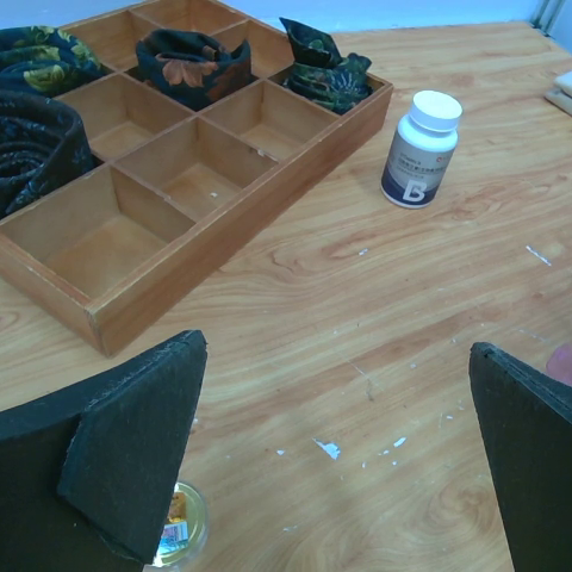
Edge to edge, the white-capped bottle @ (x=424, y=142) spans 4.7cm.
